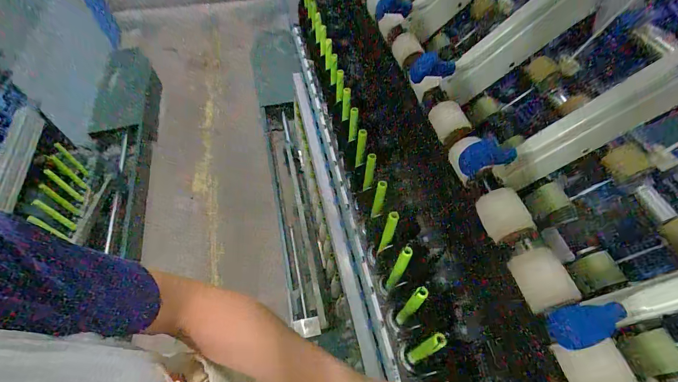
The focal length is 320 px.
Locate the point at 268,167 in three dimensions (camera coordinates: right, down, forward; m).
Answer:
(-0.308, -0.103, 1.424)

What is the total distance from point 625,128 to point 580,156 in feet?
0.130

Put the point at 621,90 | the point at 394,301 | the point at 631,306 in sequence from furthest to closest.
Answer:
1. the point at 394,301
2. the point at 621,90
3. the point at 631,306

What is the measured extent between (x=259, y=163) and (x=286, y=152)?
7.24 inches

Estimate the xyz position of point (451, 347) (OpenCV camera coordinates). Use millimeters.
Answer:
(155, 216, 447)

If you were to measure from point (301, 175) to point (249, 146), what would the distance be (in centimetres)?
25.4

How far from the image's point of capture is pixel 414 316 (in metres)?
0.549

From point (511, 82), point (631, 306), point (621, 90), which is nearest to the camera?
point (631, 306)

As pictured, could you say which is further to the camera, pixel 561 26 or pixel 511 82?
pixel 511 82

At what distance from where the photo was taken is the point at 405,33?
0.455 m

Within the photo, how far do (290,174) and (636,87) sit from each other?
49.86 inches

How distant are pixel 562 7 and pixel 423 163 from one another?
24.5 cm

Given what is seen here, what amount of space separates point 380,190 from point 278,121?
1.079 meters

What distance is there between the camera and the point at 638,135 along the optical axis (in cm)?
29.4

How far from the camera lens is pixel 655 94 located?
259mm

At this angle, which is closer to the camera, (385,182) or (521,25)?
(521,25)

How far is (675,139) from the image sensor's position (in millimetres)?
283

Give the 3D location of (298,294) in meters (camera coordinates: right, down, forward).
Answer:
(-0.132, 0.335, 1.054)

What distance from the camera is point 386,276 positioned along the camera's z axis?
656mm

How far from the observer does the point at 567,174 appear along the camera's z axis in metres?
0.326

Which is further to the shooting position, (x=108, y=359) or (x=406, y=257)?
(x=406, y=257)

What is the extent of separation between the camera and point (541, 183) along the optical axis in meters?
0.335

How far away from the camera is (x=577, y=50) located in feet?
1.182
